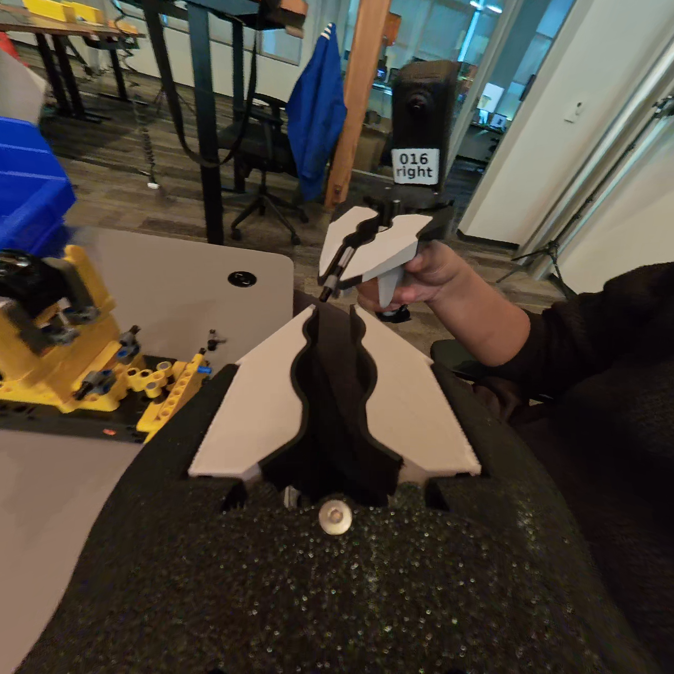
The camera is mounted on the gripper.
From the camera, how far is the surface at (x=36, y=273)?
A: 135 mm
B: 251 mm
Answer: A
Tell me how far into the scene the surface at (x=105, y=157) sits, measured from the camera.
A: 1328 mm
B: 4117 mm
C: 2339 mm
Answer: C
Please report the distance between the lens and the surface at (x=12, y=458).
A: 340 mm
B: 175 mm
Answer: B
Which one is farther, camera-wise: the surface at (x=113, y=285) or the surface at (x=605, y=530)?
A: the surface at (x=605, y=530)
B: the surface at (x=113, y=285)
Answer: B
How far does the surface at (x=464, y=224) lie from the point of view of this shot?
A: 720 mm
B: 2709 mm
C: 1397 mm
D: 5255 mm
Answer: B
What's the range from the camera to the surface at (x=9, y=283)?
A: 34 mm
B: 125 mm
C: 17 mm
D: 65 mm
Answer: B
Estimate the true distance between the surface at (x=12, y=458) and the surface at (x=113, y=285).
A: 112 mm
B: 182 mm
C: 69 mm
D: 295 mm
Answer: B
